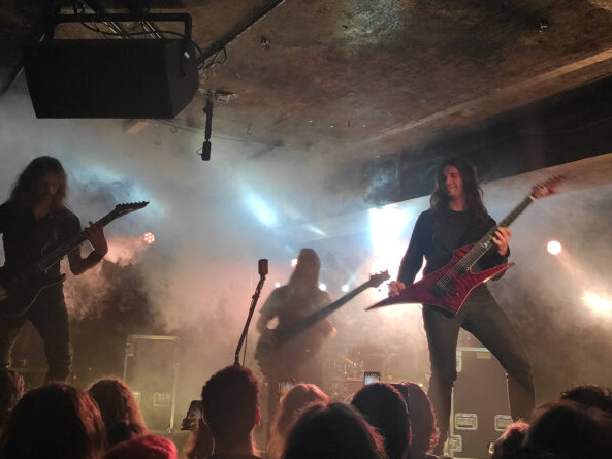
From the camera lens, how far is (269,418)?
261 inches

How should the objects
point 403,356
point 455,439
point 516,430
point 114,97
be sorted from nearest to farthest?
1. point 516,430
2. point 114,97
3. point 455,439
4. point 403,356

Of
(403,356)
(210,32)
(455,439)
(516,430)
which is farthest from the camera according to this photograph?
(403,356)

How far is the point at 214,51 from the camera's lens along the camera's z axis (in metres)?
6.03

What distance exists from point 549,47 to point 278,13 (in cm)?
271

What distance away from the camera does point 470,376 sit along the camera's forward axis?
23.4ft

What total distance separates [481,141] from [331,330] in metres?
3.34

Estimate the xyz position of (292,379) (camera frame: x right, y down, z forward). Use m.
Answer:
(-0.16, 1.85, 7.05)

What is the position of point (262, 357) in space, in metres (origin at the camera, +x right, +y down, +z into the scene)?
(-0.55, 1.64, 7.30)

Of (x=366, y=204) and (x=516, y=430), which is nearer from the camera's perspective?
(x=516, y=430)

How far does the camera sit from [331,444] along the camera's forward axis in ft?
5.34

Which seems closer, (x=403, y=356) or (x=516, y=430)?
(x=516, y=430)

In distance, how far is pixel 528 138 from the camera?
713 cm

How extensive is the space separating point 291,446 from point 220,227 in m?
10.1

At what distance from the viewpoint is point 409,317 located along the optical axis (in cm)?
1090

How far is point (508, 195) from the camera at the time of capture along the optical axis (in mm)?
8342

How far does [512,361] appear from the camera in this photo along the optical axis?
170 inches

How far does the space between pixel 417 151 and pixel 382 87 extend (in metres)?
2.23

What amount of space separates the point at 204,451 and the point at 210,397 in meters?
1.07

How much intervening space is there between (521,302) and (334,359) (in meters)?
3.97

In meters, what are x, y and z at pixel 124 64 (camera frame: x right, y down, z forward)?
(-1.40, -1.28, 4.50)

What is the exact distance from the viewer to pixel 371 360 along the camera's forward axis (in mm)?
9206

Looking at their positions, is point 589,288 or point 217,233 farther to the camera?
point 217,233
